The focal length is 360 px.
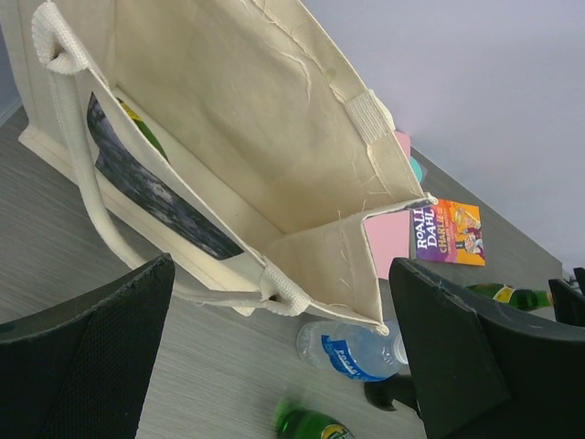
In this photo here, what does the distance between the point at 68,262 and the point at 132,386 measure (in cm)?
37.3

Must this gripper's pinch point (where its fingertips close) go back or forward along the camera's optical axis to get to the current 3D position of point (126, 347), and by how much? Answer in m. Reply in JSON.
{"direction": "back", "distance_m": 0.045}

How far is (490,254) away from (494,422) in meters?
0.80

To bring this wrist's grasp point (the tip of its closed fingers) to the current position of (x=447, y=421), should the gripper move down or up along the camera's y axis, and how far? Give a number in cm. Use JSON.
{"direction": "down", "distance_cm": 3.8}

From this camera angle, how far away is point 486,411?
0.08 metres

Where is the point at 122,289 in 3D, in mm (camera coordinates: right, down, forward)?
(-50, 20, 104)

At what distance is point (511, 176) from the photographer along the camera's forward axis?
2.369 feet

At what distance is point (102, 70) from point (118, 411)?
41.1 cm

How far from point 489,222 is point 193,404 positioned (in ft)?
2.34

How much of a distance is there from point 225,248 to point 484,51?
1.606ft

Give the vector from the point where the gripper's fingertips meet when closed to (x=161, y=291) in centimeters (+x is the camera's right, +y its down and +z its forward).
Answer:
(-4.6, 0.8, -1.6)

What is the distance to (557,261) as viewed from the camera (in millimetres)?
898

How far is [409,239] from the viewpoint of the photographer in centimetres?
66.5

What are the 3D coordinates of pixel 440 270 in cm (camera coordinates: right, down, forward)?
(28.5, 9.5, 69.4)

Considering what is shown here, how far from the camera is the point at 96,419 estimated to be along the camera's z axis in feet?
0.29

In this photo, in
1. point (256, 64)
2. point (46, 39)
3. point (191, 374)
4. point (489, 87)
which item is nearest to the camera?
point (46, 39)

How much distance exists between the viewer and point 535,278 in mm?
836

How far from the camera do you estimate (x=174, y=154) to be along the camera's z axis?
50.5 centimetres

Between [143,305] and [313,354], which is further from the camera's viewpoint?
[313,354]

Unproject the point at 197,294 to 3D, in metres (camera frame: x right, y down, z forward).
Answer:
(-0.080, 0.061, 0.299)

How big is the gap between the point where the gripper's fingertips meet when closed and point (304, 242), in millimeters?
211

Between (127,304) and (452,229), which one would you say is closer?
(127,304)

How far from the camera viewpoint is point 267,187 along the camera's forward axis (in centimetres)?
46.8

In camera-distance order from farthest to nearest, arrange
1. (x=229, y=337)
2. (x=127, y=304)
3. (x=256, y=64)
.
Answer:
(x=229, y=337) → (x=256, y=64) → (x=127, y=304)

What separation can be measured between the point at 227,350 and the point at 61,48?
38.6cm

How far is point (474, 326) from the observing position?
3.36 inches

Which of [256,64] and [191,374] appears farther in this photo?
[191,374]
